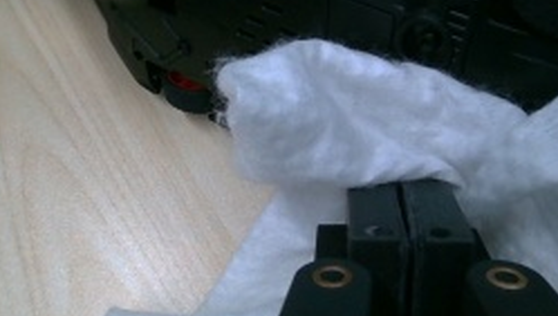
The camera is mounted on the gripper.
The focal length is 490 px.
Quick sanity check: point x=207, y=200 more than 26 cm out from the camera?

No.

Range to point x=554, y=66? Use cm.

7.5 cm.

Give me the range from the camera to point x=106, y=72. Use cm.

16.8 cm.

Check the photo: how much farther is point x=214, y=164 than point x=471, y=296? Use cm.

8.2 cm.

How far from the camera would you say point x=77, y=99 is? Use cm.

16.5 cm.

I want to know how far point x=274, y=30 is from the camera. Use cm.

9.8 cm.

